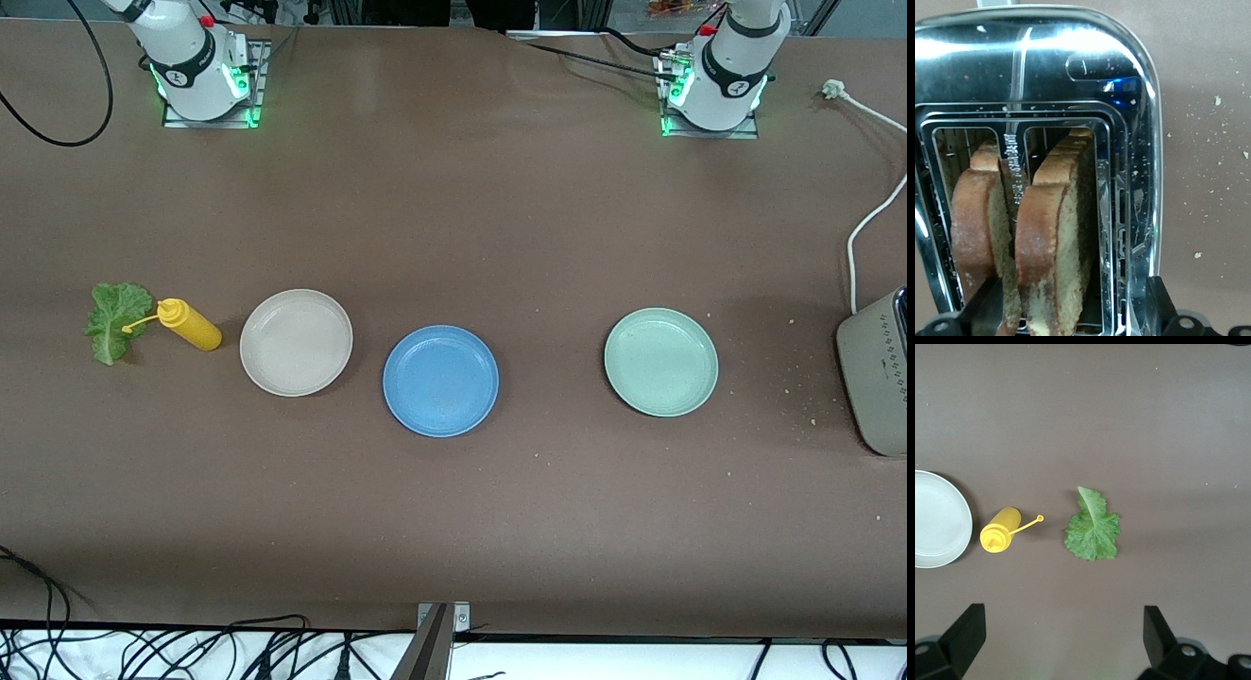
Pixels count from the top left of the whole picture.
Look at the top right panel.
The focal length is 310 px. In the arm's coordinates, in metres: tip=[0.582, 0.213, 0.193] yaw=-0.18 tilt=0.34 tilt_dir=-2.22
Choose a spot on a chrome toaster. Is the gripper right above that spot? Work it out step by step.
Chrome toaster: pixel (1139, 136)
Spot straight below the gripper: (1074, 287)
Error right in the image: about 0.032 m
Error up in the image: about 0.078 m
Image right, in the arm's axes = (cos(yaw), sin(yaw)) = (cos(-0.18), sin(-0.18)) = (0.984, -0.179)
Image up, in the arm's axes = (-sin(yaw), cos(yaw)) = (0.179, 0.984)
Move = error right * image right + error up * image up = 0.032 * (0.984, -0.179) + 0.078 * (0.179, 0.984) = (0.045, 0.071) m
Goal = tip + move = (0.582, 0.213) + (0.045, 0.071) = (0.627, 0.284) m
Length of the move = sqrt(0.045^2 + 0.071^2) = 0.084 m
Lined up (within 0.02 m)? 0.084 >= 0.02, so no
